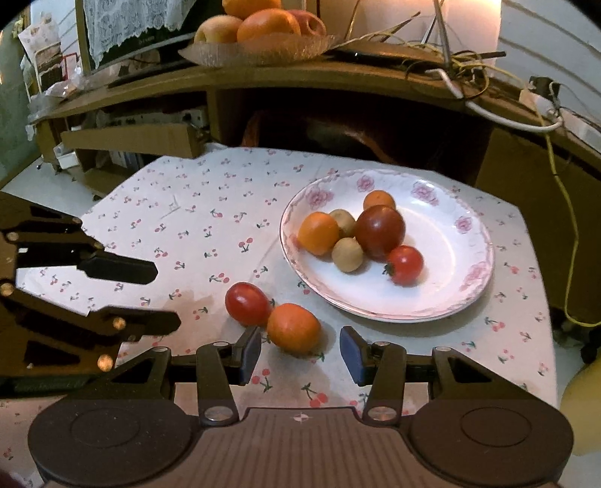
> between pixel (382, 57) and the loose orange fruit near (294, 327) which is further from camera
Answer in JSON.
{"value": "pixel (382, 57)"}
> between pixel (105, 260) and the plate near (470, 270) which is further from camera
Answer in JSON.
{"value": "plate near (470, 270)"}
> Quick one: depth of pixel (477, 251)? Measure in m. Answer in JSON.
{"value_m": 0.203}
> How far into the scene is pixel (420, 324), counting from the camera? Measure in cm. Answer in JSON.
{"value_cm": 19.0}
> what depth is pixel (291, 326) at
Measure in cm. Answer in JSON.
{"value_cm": 16.5}
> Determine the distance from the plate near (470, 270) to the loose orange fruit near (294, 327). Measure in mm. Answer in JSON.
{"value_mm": 148}
